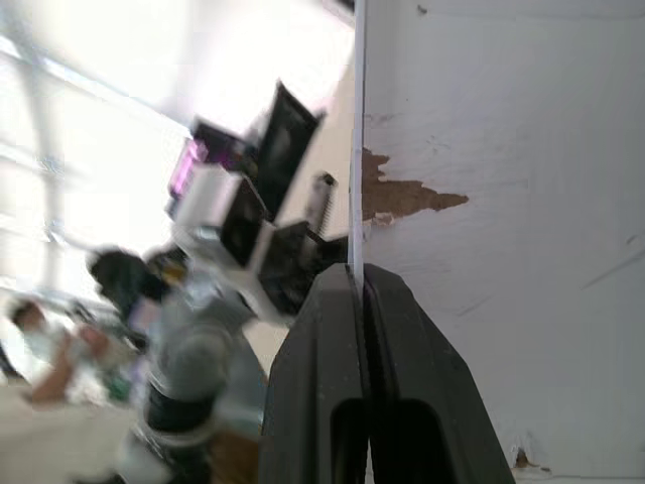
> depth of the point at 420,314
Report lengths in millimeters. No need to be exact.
approx. 74 mm
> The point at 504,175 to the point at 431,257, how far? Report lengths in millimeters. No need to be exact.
approx. 36 mm
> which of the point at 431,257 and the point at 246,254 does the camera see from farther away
the point at 246,254
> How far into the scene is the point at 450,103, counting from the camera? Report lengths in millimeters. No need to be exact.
approx. 131 mm
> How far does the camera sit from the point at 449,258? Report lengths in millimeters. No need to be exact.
approx. 119 mm
